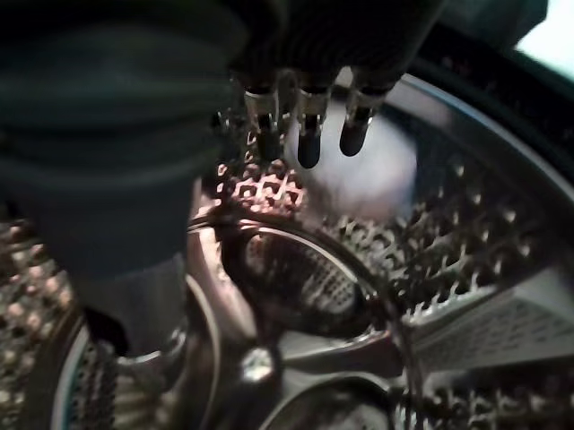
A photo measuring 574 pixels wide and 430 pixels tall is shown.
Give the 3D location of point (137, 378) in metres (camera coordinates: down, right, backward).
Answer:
(0.045, -0.041, -0.085)

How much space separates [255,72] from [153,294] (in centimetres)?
7.1

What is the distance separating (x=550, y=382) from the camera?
7.49 inches

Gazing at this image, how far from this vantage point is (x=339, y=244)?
48.2 centimetres

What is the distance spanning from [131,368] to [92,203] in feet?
0.177

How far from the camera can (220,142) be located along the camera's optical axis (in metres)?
0.065

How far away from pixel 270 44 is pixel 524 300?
25.9 cm

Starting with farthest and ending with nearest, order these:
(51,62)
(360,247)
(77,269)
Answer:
(360,247) → (77,269) → (51,62)

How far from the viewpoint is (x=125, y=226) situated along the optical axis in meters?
0.058

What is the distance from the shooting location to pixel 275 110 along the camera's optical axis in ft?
0.467

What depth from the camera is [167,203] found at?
6.1 cm

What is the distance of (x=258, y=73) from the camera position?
8.8 centimetres

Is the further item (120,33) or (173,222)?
(173,222)

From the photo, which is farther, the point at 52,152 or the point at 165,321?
the point at 165,321

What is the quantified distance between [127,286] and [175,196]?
25 millimetres

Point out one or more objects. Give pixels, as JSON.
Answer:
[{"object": "white garment", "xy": [377, 166]}]

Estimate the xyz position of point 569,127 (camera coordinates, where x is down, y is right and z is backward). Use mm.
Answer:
(-60, 176, -166)

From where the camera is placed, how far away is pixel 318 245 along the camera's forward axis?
1.643 feet
